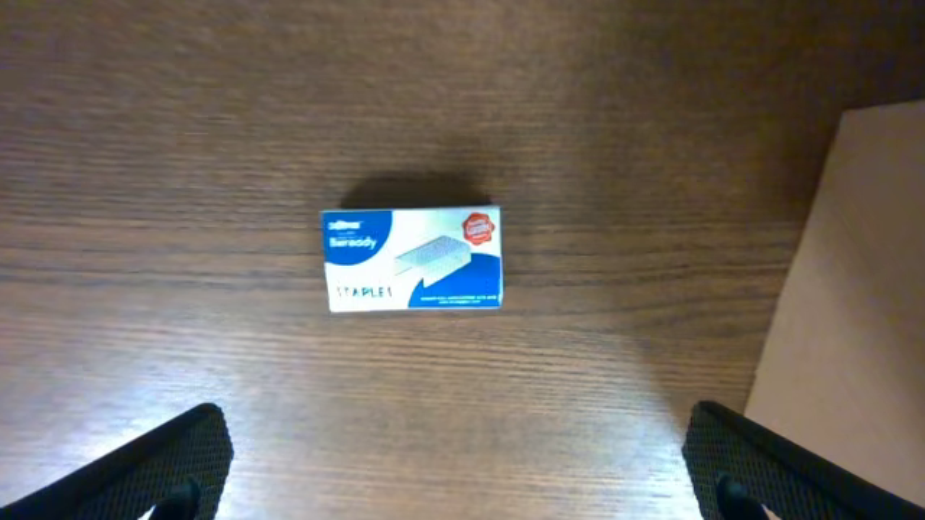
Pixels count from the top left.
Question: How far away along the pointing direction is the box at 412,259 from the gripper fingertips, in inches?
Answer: About 2.0 in.

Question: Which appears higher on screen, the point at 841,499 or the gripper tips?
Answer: The gripper tips are higher in the photo.

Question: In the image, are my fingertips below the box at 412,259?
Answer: Yes.

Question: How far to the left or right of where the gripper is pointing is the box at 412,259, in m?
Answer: Around 0.014 m to the left.

